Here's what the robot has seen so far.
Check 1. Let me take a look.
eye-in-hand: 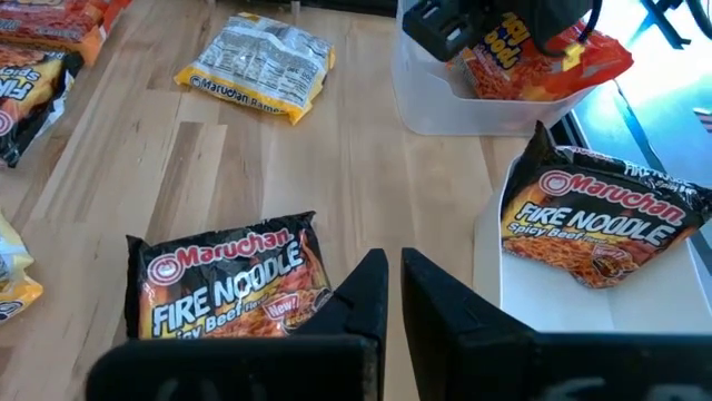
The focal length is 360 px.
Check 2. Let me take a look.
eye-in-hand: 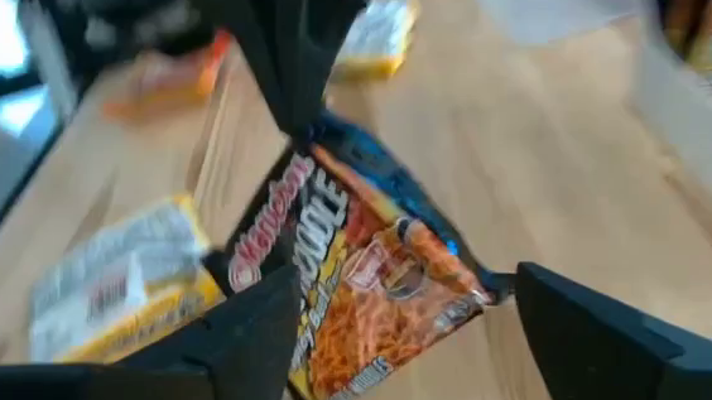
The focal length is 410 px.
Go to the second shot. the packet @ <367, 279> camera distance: 17.6 cm
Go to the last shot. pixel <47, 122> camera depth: 56.5 cm
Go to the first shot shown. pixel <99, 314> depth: 25.2 cm
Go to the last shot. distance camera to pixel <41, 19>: 55.4 cm
